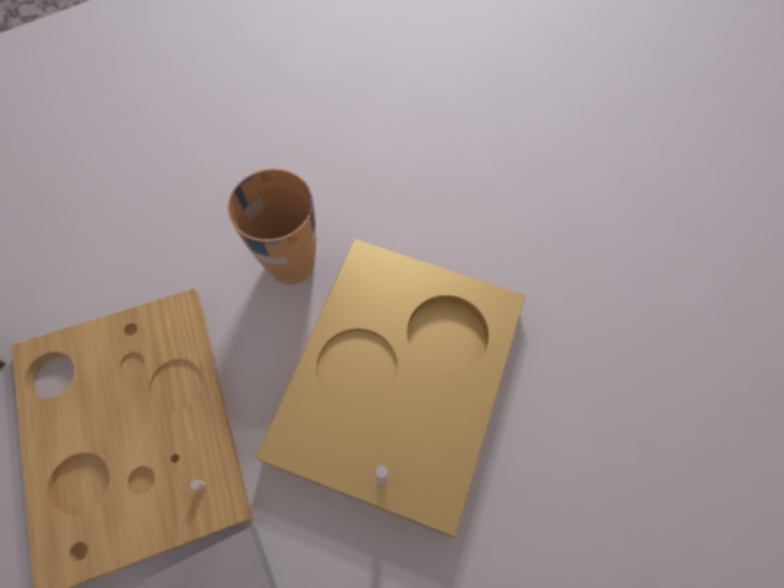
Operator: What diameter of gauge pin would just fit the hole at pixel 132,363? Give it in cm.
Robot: approx. 1.6 centimeters
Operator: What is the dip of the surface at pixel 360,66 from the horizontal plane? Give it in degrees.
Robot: approx. 0°
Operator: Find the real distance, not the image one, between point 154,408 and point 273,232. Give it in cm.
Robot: approx. 14.3 centimeters
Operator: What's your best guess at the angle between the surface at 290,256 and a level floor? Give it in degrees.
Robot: approx. 85°
